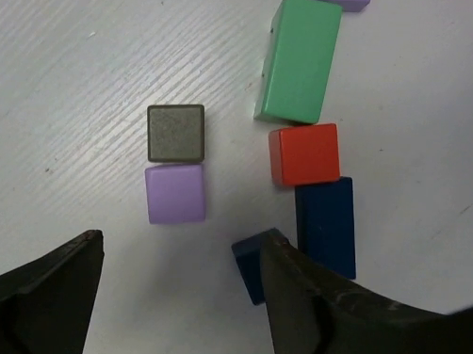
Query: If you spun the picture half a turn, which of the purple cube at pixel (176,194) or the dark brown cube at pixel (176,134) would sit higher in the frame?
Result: the purple cube
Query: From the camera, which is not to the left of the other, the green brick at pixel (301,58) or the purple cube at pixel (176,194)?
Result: the green brick
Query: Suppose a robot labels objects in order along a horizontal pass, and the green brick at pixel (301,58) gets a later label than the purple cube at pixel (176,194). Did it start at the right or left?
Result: left
